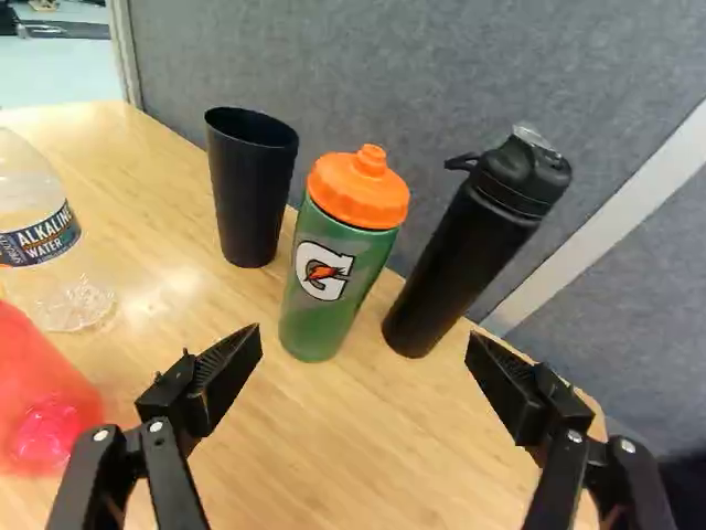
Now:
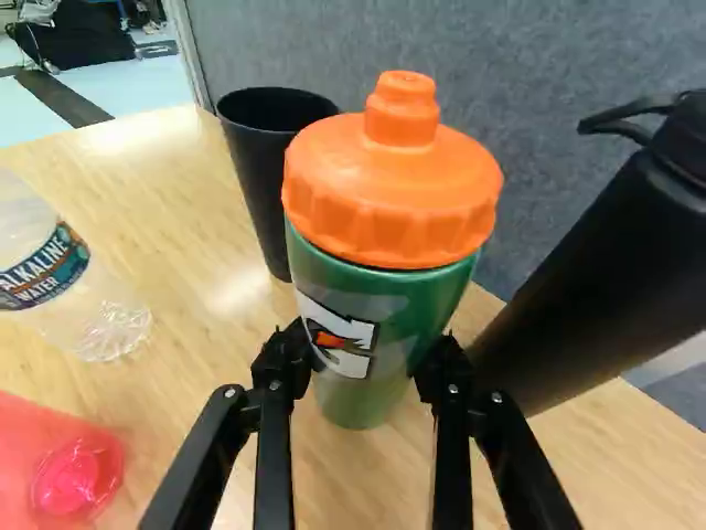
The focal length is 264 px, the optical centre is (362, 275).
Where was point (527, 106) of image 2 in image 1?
[421, 148]
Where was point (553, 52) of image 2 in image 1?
[434, 117]
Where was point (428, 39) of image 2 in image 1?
[357, 92]
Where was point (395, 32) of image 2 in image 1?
[333, 82]
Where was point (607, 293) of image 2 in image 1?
[454, 249]
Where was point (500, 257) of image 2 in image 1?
[407, 248]
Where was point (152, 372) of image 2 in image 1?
[121, 340]
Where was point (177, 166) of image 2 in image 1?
[114, 160]
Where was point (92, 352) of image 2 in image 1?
[64, 319]
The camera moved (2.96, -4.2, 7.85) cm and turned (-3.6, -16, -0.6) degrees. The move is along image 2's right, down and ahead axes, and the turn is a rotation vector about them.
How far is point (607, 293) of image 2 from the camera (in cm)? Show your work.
In image 1: (454, 249)
Lens distortion: small
Corrected for the turn = (454, 249) rotated by (3.6, 16, 0.6) degrees = (550, 228)
Disparity in y = 228 - 293 = -65 px
Pixels from centre = 228 - 275 = -47 px
Depth = (focal length · move down - pixels from centre · move ahead) / disparity = (264 · (-4.2) - (-47) · 7.85) / (-65) = (-1108.8 - (-368.95)) / (-65) = -739.85 / (-65) = 11.4 cm
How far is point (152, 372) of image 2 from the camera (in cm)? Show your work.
In image 1: (121, 340)
Lens distortion: small
Corrected for the turn = (121, 340) rotated by (3.6, 16, 0.6) degrees = (232, 311)
Disparity in x = 232 - 152 = 80 px
Pixels from centre = 232 - 362 = -130 px
Depth = (focal length · move right - pixels from centre · move ahead) / disparity = (264 · 2.96 - (-130) · 7.85) / 80 = (781.44 - (-1020.5)) / 80 = 1801.94 / 80 = 22.5 cm
